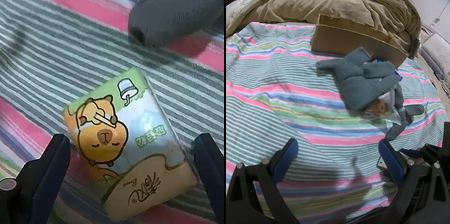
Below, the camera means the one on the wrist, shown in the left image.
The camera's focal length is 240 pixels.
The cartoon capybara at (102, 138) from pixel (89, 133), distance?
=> 0.6 cm
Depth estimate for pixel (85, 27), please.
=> 12.0 cm
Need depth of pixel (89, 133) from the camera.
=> 11.1 cm
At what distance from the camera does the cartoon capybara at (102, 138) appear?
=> 11.0 cm
